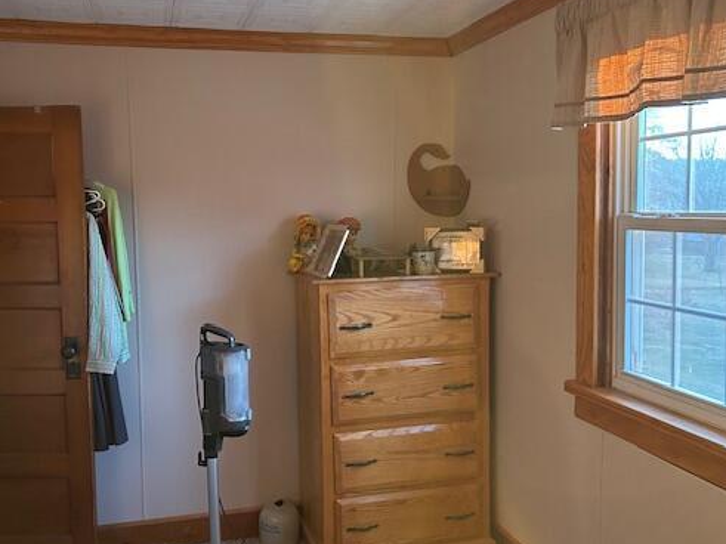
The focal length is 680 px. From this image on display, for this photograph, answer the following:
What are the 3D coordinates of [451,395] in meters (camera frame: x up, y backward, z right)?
(-0.52, -2.85, 0.37)

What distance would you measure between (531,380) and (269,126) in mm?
1585

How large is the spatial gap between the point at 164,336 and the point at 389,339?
103cm

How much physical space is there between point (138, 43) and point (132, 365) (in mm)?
1414

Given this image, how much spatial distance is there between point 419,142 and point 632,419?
5.46ft

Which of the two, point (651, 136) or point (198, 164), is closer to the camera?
point (651, 136)

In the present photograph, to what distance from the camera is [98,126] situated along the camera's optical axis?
286 cm

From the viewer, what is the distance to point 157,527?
3036 mm

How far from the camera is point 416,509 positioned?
9.34ft

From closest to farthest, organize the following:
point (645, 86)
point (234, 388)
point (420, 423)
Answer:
point (645, 86) → point (234, 388) → point (420, 423)

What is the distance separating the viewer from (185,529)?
3074 mm

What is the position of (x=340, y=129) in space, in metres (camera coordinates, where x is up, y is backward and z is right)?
(0.67, -3.16, -0.10)

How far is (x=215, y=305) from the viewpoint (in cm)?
307

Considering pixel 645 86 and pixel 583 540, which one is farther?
pixel 583 540

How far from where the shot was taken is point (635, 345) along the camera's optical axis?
88.4 inches

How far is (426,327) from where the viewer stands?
2.80m

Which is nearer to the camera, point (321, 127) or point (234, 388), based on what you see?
point (234, 388)

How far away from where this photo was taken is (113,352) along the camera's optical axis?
2.66 m

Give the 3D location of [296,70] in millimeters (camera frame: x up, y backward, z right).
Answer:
(926, -3084, -306)

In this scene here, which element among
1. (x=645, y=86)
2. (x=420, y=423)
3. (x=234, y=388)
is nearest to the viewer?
(x=645, y=86)

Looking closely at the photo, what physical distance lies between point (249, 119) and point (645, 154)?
1.68m

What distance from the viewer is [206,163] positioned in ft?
9.85

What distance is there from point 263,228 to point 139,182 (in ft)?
1.91
